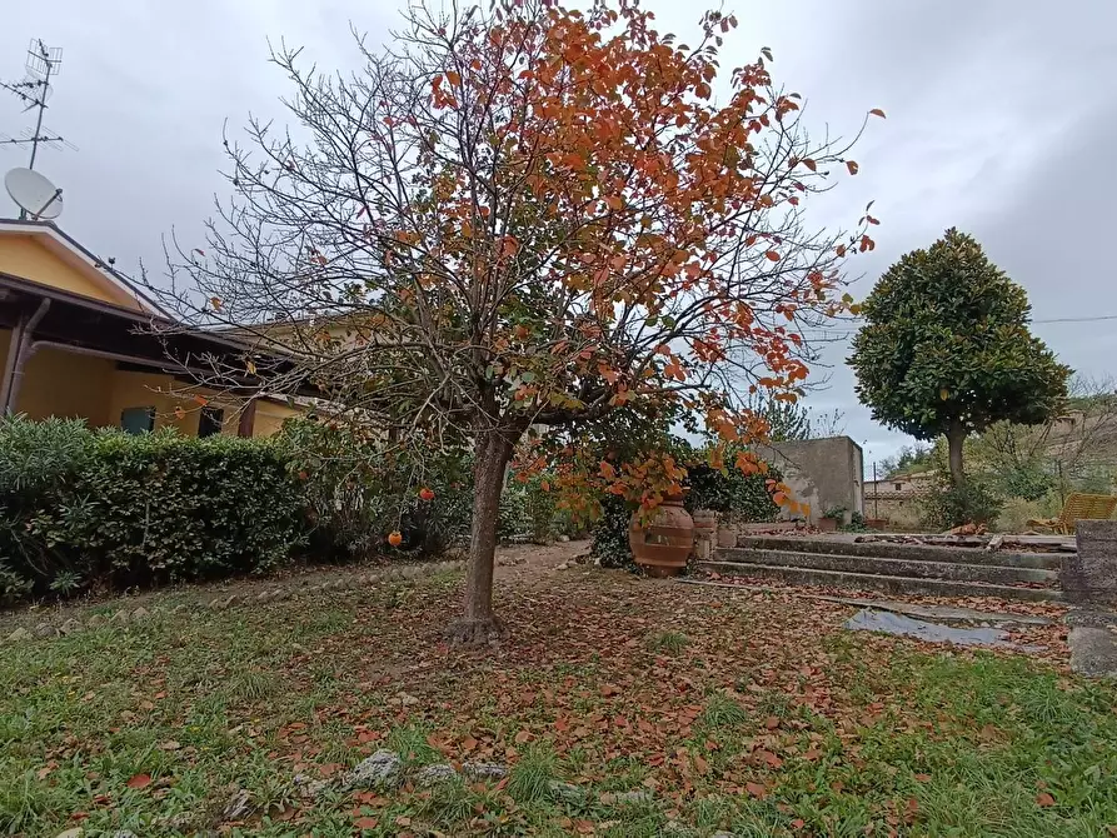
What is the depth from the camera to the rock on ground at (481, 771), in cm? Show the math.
Opposite edges: (462, 770), (507, 770)
Actual size across the view ≈ 20.2 cm
Size in pixels = 507 - 462 = 45 px
Focal length ≈ 600 px
Depth = focal length * actual size / size in pixels = 600 * 20.2 / 45 = 269.3 cm
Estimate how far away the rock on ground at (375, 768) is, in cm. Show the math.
Opposite edges: (346, 788), (396, 753)
Actual size across the view ≈ 26.9 cm
Size in pixels = sqrt((396 - 346)^2 + (788 - 753)^2) = 61 px
Depth = focal length * actual size / size in pixels = 600 * 26.9 / 61 = 264.6 cm
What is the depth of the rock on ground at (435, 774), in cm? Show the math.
Opposite edges: (417, 776), (457, 771)
Actual size across the view ≈ 17.5 cm
Size in pixels = sqrt((457 - 417)^2 + (776 - 771)^2) = 40 px
Depth = focal length * actual size / size in pixels = 600 * 17.5 / 40 = 262.5 cm
